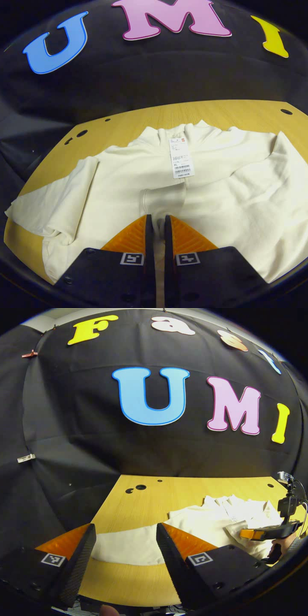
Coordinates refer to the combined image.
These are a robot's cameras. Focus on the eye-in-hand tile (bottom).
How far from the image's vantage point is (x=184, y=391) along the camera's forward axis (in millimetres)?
529

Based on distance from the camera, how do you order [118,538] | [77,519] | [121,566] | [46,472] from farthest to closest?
[77,519] > [46,472] > [118,538] > [121,566]

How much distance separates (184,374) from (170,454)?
1.491 ft

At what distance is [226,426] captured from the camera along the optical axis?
0.608 metres

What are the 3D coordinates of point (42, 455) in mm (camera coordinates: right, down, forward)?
(-542, -43, 515)

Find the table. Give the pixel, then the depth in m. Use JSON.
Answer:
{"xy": [143, 509], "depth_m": 0.508}

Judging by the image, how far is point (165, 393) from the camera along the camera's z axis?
534 mm

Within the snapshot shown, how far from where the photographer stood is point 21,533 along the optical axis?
0.310m

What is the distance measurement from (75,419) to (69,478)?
360mm

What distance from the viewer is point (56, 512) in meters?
0.572

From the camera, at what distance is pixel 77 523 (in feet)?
2.124

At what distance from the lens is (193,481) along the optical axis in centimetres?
75.7

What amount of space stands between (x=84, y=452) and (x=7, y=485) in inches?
17.65

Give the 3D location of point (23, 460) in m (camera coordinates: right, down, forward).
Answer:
(-0.584, -0.013, 0.420)

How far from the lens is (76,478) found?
65.3cm

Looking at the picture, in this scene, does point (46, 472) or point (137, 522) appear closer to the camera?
point (137, 522)

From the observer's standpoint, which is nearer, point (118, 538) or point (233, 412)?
point (118, 538)

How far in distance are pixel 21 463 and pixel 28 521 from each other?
327 mm
